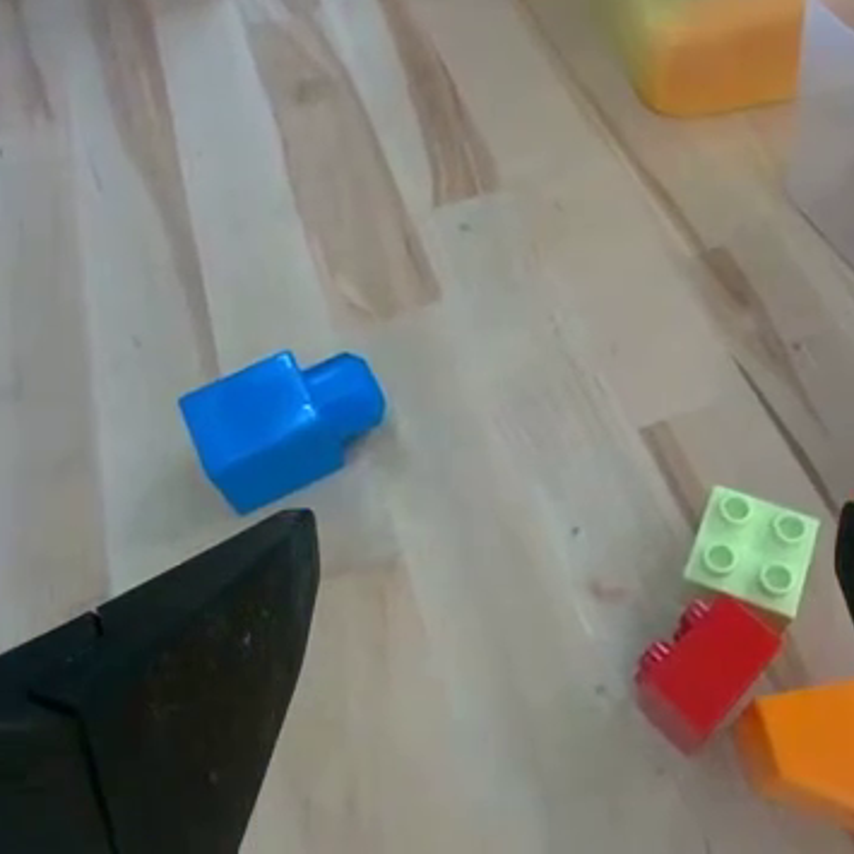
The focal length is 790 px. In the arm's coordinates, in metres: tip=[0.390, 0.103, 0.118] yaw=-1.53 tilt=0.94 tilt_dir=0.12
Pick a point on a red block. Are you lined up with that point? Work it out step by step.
Red block: pixel (701, 669)
Going straight down, the gripper lands at: (615, 732)
Offset right in the picture ≈ 0.022 m
Offset up in the picture ≈ 0.008 m
Picture right, in the arm's axes = (cos(yaw), sin(yaw)) = (cos(-1.53), sin(-1.53)) = (0.041, -0.999)
Picture up, in the arm's axes = (-sin(yaw), cos(yaw)) = (0.999, 0.041)
Move = offset right × picture right + offset up × picture up = 0.022 × (0.041, -0.999) + 0.008 × (0.999, 0.041) = (0.009, -0.022) m
Target = tip + move = (0.390, 0.103) + (0.009, -0.022) = (0.399, 0.081) m
Distance to move = √(0.009² + (-0.022)²) = 0.024 m
Lined up (within 0.02 m)? 0.024 ≥ 0.02, so no
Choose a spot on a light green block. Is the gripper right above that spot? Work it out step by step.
Light green block: pixel (754, 544)
Going straight down, the gripper lands at: (615, 732)
Offset right in the picture ≈ 0.042 m
Offset up in the picture ≈ 0.045 m
Picture right, in the arm's axes = (cos(yaw), sin(yaw)) = (cos(-1.53), sin(-1.53)) = (0.041, -0.999)
Picture up, in the arm's axes = (-sin(yaw), cos(yaw)) = (0.999, 0.041)
Move = offset right × picture right + offset up × picture up = 0.042 × (0.041, -0.999) + 0.045 × (0.999, 0.041) = (0.047, -0.040) m
Target = tip + move = (0.390, 0.103) + (0.047, -0.040) = (0.437, 0.063) m
Distance to move = √(0.047² + (-0.040)²) = 0.062 m
Lined up (within 0.02 m)? 0.062 ≥ 0.02, so no
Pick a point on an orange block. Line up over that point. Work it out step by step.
Orange block: pixel (828, 756)
Going straight down, the gripper lands at: (615, 732)
Offset right in the picture ≈ 0.050 m
Offset up in the picture ≈ -0.012 m
Picture right, in the arm's axes = (cos(yaw), sin(yaw)) = (cos(-1.53), sin(-1.53)) = (0.041, -0.999)
Picture up, in the arm's axes = (-sin(yaw), cos(yaw)) = (0.999, 0.041)
Move = offset right × picture right + offset up × picture up = 0.050 × (0.041, -0.999) + (-0.012) × (0.999, 0.041) = (-0.010, -0.050) m
Target = tip + move = (0.390, 0.103) + (-0.010, -0.050) = (0.380, 0.053) m
Distance to move = √((-0.010)² + (-0.050)²) = 0.051 m
Lined up to begin with (within 0.02 m)? 0.051 ≥ 0.02, so no
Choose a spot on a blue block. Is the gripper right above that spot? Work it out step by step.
Blue block: pixel (277, 417)
Going straight down, the gripper lands at: (615, 732)
Offset right in the picture ≈ -0.097 m
Offset up in the picture ≈ 0.085 m
Picture right, in the arm's axes = (cos(yaw), sin(yaw)) = (cos(-1.53), sin(-1.53)) = (0.041, -0.999)
Picture up, in the arm's axes = (-sin(yaw), cos(yaw)) = (0.999, 0.041)
Move = offset right × picture right + offset up × picture up = -0.097 × (0.041, -0.999) + 0.085 × (0.999, 0.041) = (0.081, 0.100) m
Target = tip + move = (0.390, 0.103) + (0.081, 0.100) = (0.471, 0.203) m
Distance to move = √(0.081² + 0.100²) = 0.129 m
Lined up (within 0.02 m)? 0.129 ≥ 0.02, so no
